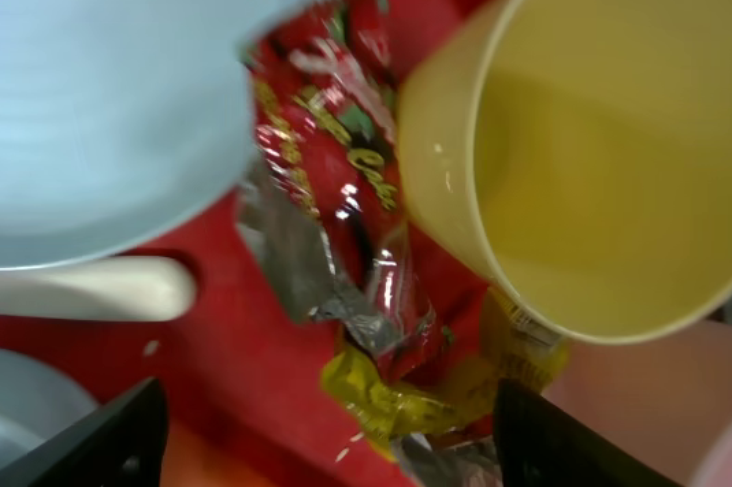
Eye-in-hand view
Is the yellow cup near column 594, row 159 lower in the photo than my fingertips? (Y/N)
N

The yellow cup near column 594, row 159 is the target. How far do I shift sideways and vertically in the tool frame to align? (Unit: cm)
right 7.3; up 3.9

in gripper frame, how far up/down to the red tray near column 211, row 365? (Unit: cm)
down 3.5

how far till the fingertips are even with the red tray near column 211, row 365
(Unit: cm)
5.0

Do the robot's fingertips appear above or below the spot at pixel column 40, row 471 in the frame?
above

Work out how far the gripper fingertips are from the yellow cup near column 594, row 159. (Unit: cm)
9.6

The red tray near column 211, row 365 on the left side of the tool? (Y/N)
Y

